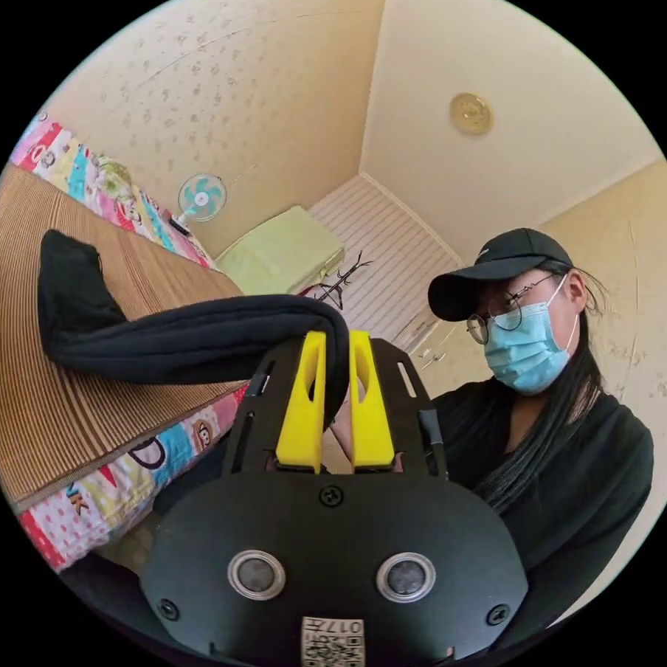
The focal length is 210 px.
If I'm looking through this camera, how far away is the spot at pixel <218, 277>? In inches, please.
The depth is 48.8 inches.

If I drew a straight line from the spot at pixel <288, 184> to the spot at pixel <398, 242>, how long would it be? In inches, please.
approx 65.7 inches

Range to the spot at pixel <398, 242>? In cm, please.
It's 271.4 centimetres away.

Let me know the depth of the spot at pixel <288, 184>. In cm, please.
The camera is 199.1 centimetres from the spot at pixel <288, 184>.

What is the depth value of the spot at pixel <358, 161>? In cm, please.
The depth is 234.0 centimetres.

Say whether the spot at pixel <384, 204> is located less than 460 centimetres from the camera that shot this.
yes

